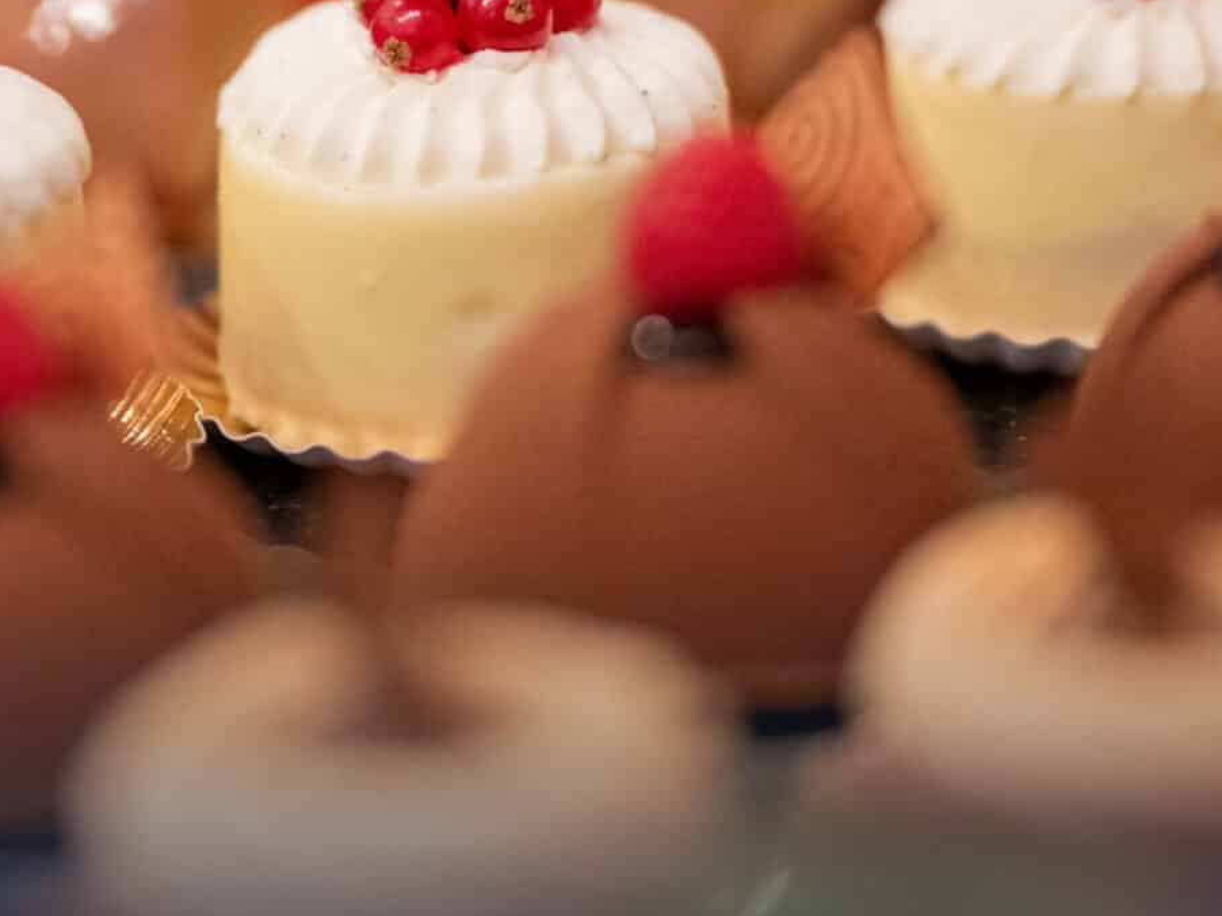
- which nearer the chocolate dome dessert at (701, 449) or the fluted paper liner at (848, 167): chocolate dome dessert
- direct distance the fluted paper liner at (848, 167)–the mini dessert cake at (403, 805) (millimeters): 153
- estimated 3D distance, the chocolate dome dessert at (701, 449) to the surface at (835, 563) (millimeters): 18
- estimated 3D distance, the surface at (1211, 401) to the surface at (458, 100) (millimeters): 124
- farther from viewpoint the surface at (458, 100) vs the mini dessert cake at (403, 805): surface at (458, 100)
